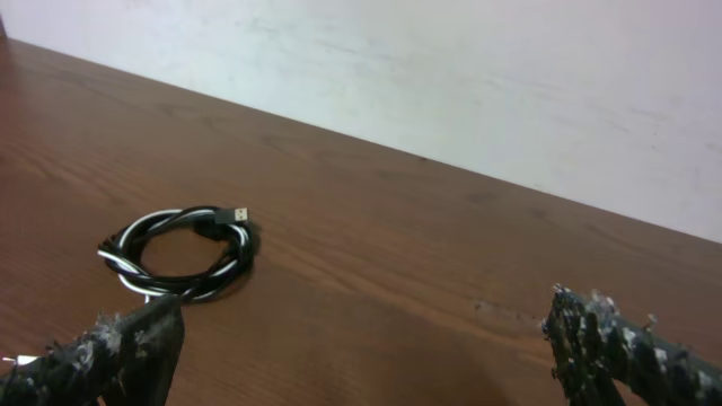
<question>What's the distance to the metal-tipped black plug near (236,212) from the camera position? Reply in plain English.</question>
<answer>Depth: 35.5 cm.</answer>
<question>Say the depth of the point at (205,202). Reply in plain English.</question>
<answer>It's about 40.7 cm away.</answer>
<question>Out of the point at (525,28) and the point at (300,55), which is closer in? Reply in plain English.</question>
<answer>The point at (525,28) is the nearer one.</answer>
<question>How far is the metal-tipped black plug near (236,212) away from the point at (19,103)? Reply in plain English.</question>
<answer>Close to 45.5 cm.</answer>
